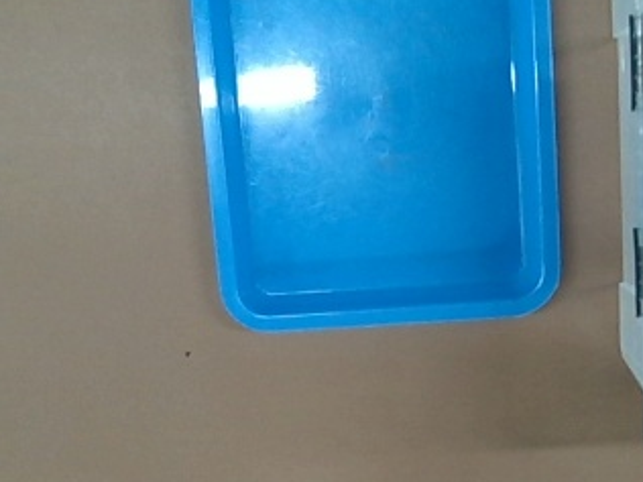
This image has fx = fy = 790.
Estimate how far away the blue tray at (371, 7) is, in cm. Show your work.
Real size ≈ 26.6 cm
Edge pixels: (201, 116), (552, 84)
Size in pixels = √((552 − 201)² + (116 − 84)²) = 352 px
Distance from the camera = focal length × real size / size in pixels = 790 × 26.6 / 352 = 59.7 cm
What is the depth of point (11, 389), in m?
0.670
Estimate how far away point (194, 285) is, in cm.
64.9
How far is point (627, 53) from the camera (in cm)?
46.9
